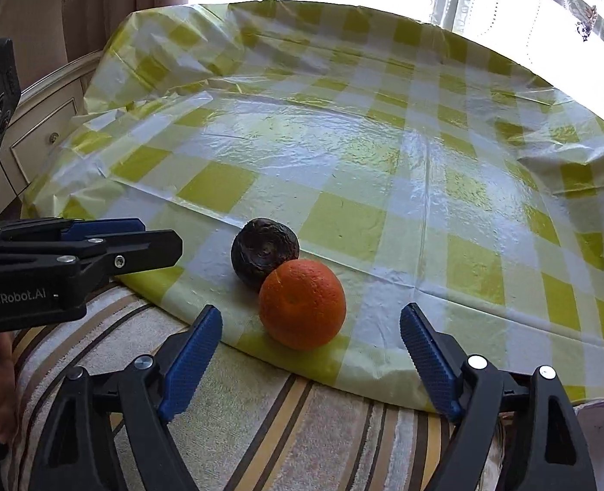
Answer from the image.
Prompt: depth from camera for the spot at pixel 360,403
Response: That's 12.4cm.

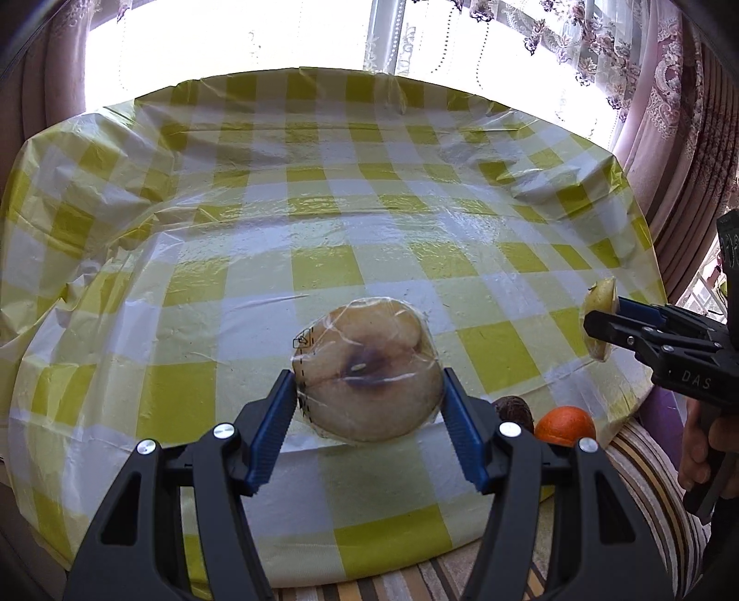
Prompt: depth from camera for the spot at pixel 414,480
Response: That's 13.2cm.

